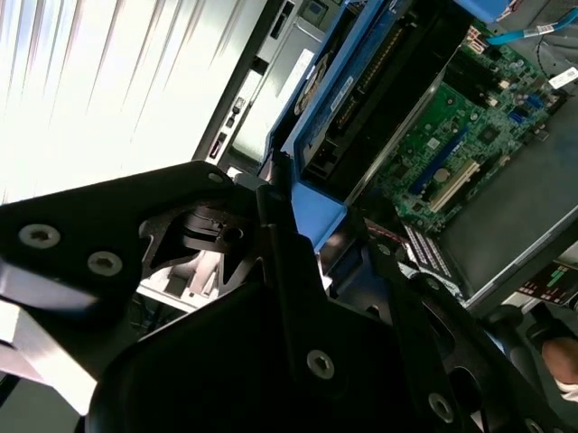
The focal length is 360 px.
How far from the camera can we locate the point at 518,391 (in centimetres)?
8.9

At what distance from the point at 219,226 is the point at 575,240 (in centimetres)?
38.8

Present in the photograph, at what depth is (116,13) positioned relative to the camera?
0.405m

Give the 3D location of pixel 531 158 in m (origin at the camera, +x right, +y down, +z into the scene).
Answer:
(0.302, -0.070, 0.437)

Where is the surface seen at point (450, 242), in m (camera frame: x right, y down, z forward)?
(0.228, 0.039, 0.499)

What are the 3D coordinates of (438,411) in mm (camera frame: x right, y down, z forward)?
(29, 38, 68)

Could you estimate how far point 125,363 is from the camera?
5.6 cm

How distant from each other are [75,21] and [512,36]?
0.476m

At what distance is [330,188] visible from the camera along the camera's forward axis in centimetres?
13.4

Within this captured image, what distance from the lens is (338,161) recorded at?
0.131 meters

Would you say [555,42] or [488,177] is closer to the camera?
[555,42]

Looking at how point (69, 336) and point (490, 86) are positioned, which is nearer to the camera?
point (69, 336)

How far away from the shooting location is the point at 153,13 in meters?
0.405

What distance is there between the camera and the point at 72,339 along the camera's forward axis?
0.062 metres

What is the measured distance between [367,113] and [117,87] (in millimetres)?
421

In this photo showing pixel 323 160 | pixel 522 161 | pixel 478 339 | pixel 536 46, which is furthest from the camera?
pixel 522 161

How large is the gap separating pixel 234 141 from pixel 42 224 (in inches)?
10.09

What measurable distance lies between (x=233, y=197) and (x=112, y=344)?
57 mm

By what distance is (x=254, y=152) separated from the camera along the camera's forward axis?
0.321 meters

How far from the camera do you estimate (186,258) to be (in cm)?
10.6

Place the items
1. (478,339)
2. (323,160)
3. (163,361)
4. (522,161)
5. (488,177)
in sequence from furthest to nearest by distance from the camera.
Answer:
(488,177) > (522,161) > (323,160) > (478,339) > (163,361)

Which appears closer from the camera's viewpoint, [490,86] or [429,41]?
[429,41]

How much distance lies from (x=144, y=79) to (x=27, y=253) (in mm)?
440
